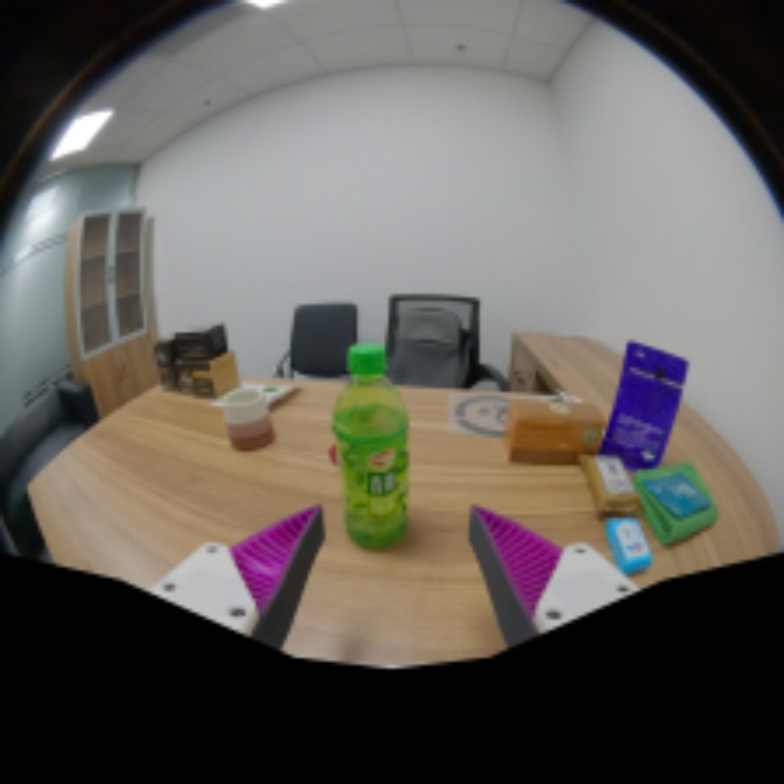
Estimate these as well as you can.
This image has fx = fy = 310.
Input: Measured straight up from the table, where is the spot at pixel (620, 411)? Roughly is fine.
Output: Its height is 8 cm.
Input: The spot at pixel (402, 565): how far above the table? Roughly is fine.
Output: Its height is 0 cm.
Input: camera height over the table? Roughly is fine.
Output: The camera is at 26 cm.
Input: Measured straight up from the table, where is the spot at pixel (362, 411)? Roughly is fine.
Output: Its height is 16 cm.
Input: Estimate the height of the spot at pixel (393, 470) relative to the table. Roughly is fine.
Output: Its height is 11 cm.
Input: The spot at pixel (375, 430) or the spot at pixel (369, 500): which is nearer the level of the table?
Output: The spot at pixel (369, 500) is lower.
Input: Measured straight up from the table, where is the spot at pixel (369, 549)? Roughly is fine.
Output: It's 0 cm up.
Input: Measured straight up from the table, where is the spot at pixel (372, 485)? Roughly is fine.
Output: Its height is 9 cm.
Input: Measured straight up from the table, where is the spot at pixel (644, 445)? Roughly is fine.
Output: Its height is 5 cm.
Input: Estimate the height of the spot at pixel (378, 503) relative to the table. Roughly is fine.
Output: It's 7 cm up.
